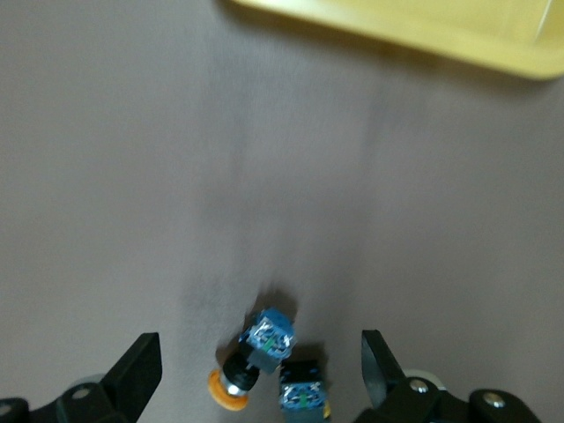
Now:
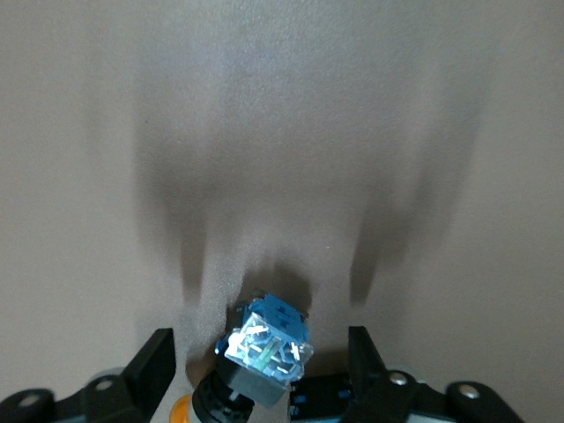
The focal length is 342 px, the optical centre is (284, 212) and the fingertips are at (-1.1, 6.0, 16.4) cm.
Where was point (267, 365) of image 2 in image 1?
[270, 348]
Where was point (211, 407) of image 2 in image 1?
[235, 373]
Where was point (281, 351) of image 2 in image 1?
[278, 340]
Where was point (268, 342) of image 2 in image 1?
[271, 334]
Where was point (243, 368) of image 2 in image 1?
[256, 350]
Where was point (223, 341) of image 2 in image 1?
[244, 334]
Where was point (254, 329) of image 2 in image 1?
[264, 326]
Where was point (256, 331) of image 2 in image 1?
[265, 328]
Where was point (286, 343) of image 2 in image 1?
[282, 336]
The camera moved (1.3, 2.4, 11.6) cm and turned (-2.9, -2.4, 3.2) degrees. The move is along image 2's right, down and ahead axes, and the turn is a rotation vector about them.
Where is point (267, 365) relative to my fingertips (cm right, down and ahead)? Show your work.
Same point in image 1: (270, 348)
Lens distortion: small
With the camera's turn undone = (270, 348) rotated by (2.9, 2.4, -3.2) degrees = (291, 328)
Disparity in y = 328 - 365 = -37 px
Pixels from centre = 328 - 212 = 116 px
Depth = (focal length · move down - pixels from centre · move ahead) / disparity = (342 · 2.4 - 116 · 11.6) / (-37) = (820.8 - 1345.6) / (-37) = -524.8 / (-37) = 14.2 cm
Right of the camera = (x - centre x) · depth / focal length = (267 - 284) · 14.2 / 342 = -0.7 cm
Down from the camera = (y - centre y) · depth / focal length = (365 - 212) · 14.2 / 342 = 6.4 cm
From the fingertips = (right, down, depth) - fingertips = (-0.7, 6.4, 14.2) - (-1.1, 6.0, 16.4) = (0.4, 0.4, -2.2) cm
Between the fingers? yes
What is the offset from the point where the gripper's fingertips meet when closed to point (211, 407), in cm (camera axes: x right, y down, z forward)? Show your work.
Same point in image 1: (235, 373)
Lens distortion: small
With the camera's turn undone = (235, 373) rotated by (2.9, 2.4, -3.2) degrees = (259, 354)
Disparity in y = 354 - 407 = -53 px
Pixels from centre = 354 - 212 = 142 px
Depth = (focal length · move down - pixels from centre · move ahead) / disparity = (342 · 2.4 - 142 · 11.6) / (-53) = (820.8 - 1647.2) / (-53) = -826.4 / (-53) = 15.6 cm
Right of the camera = (x - centre x) · depth / focal length = (211 - 284) · 15.6 / 342 = -3.3 cm
Down from the camera = (y - centre y) · depth / focal length = (407 - 212) · 15.6 / 342 = 8.9 cm
From the fingertips = (right, down, depth) - fingertips = (-3.3, 8.9, 15.6) - (-1.1, 6.0, 16.4) = (-2.2, 2.9, -0.8) cm
Between the fingers? no
